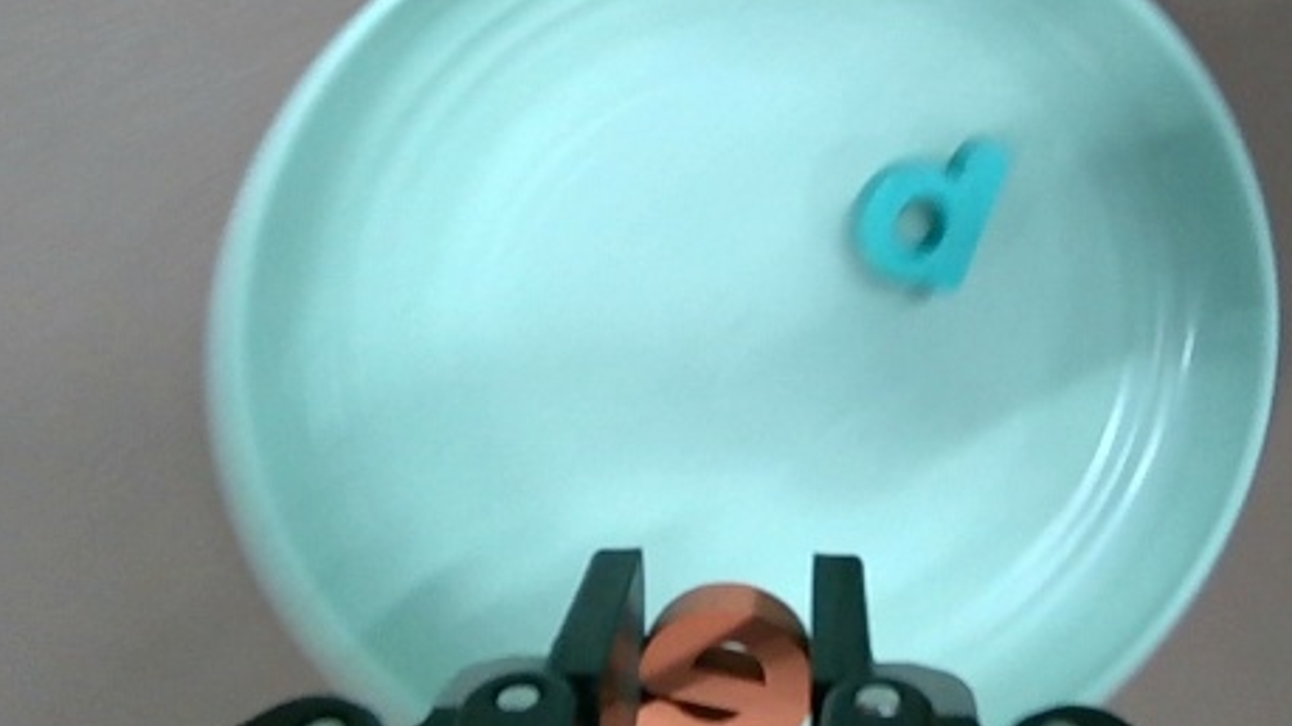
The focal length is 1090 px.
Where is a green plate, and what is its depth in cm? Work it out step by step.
Position in the image: (550, 305)
Endpoints: (218, 280), (1274, 290)
Size in pixels = √((1274 − 218)² + (290 − 280)²) = 1056 px
True size ≈ 19.5 cm
Distance = focal length × true size ÷ size in pixels = 1090 × 19.5 ÷ 1056 = 20.1 cm
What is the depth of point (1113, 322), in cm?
22.7
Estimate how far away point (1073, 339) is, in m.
0.229
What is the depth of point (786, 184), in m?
0.217
